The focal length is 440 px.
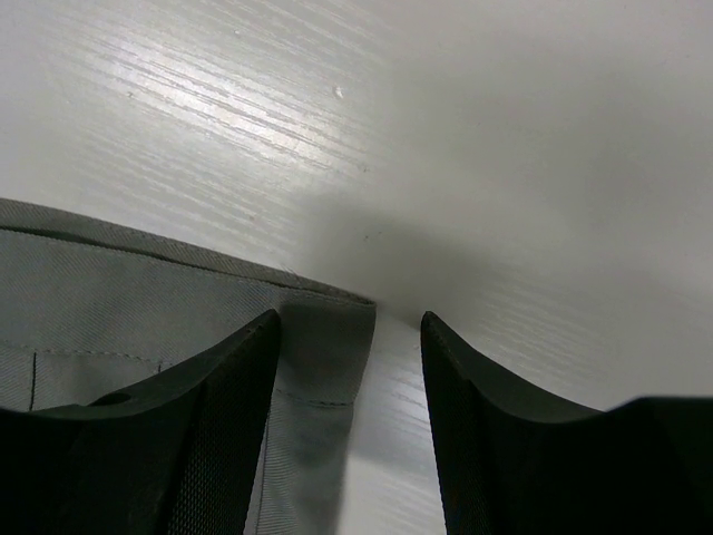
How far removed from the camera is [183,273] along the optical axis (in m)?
0.147

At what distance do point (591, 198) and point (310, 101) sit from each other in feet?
0.298

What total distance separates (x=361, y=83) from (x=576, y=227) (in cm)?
8.0

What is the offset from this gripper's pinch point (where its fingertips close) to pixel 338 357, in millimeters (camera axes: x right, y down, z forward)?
(-4, 13, 4)

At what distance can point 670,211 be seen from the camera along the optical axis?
0.436 feet

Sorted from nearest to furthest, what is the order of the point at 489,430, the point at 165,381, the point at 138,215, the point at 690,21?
the point at 489,430, the point at 165,381, the point at 690,21, the point at 138,215

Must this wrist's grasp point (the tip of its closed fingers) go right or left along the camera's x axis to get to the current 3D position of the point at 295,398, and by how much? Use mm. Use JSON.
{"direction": "left", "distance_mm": 19}

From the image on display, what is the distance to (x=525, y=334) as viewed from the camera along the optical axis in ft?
0.486

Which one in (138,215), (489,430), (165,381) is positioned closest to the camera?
(489,430)

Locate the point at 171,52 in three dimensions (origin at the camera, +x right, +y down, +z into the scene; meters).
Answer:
(-0.059, -0.064, 0.131)

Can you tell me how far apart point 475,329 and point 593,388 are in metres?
0.048

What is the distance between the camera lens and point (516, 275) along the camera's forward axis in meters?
0.142

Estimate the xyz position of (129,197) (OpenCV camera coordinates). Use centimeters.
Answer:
(-7.9, -2.2, 14.5)

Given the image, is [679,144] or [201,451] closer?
[201,451]

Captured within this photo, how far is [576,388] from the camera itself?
152mm

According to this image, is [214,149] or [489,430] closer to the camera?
[489,430]

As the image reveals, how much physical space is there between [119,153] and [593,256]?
156 mm

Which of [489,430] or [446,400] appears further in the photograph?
[446,400]

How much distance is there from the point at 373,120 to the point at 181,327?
95 millimetres

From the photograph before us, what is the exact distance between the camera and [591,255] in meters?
0.139

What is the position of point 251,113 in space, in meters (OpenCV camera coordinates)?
(-0.036, -0.047, 0.134)

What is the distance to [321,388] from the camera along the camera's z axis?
0.156 meters

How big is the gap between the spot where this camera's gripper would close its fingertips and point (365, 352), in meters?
0.014

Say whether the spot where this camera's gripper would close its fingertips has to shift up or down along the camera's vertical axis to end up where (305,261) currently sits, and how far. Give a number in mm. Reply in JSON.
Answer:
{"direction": "up", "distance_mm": 20}

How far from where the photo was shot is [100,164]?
142 mm

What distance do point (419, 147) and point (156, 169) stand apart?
0.085 m

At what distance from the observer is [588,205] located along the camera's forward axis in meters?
0.134
